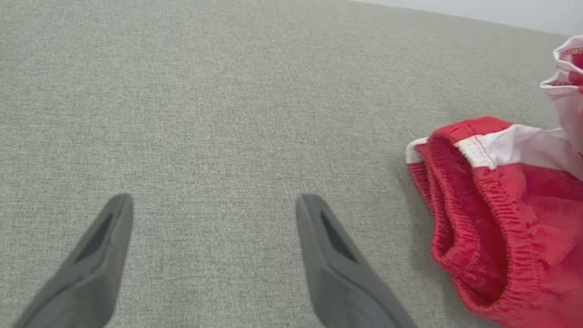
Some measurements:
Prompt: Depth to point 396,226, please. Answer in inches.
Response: It's 10.1 inches away.

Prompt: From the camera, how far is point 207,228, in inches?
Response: Roughly 8.4 inches.

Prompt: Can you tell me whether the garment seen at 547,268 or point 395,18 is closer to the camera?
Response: The nearer one is the garment seen at 547,268.

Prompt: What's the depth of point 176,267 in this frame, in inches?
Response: Depth: 7.7 inches.

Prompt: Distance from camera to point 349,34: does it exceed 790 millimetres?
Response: No

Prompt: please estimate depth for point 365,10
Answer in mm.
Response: Its depth is about 465 millimetres.

